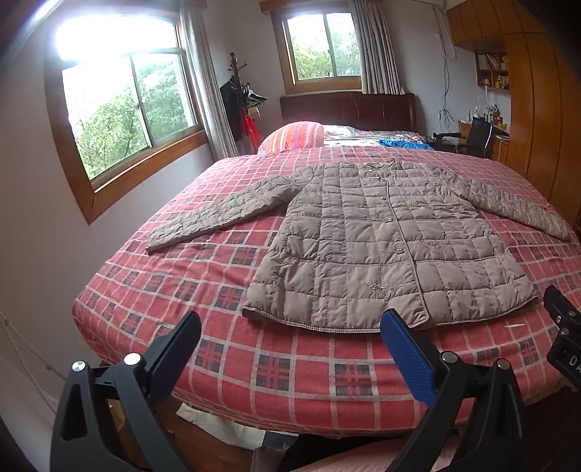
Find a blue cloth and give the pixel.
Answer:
[406, 145]

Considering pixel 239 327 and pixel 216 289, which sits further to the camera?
pixel 216 289

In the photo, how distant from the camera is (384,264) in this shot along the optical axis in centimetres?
33.9

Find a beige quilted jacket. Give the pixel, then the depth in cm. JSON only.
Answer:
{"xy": [381, 239], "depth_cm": 38.1}

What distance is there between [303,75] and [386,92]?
1.124 m

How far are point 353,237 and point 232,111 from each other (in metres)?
2.371

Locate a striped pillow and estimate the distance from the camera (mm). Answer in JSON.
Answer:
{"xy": [294, 136], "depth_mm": 1603}

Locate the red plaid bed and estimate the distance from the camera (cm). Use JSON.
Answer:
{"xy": [163, 290], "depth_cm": 38.7}

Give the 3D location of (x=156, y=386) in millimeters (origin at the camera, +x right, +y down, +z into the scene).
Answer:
(-51, 53, 62)

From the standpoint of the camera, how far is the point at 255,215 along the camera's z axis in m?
0.540

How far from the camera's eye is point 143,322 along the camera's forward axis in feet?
1.082

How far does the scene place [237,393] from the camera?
0.234m

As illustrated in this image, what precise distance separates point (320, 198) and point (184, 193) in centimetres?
55.5

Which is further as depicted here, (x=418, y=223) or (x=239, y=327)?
(x=418, y=223)

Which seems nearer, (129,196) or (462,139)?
(129,196)

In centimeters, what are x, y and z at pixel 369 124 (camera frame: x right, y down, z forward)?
(102.8, -158.2, 243.3)

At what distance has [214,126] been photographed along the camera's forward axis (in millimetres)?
1834

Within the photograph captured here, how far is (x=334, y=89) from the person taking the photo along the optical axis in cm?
233.2

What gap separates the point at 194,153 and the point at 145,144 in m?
0.517

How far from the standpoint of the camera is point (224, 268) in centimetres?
40.8

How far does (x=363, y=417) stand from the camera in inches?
7.43
